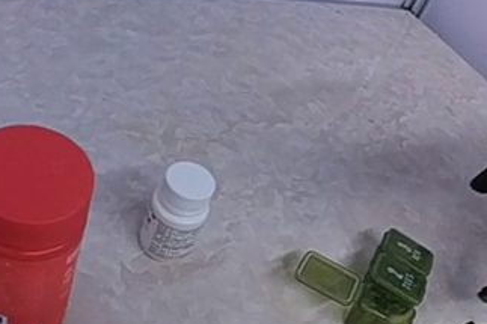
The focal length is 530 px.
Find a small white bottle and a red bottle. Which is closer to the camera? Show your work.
Small white bottle: pixel (184, 193), depth ~ 28.2 cm
Red bottle: pixel (30, 178), depth ~ 19.2 cm
Depths: 19.2 < 28.2
Closer to the camera: red bottle
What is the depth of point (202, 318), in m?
0.290
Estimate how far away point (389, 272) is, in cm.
33.1
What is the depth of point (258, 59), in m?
0.544
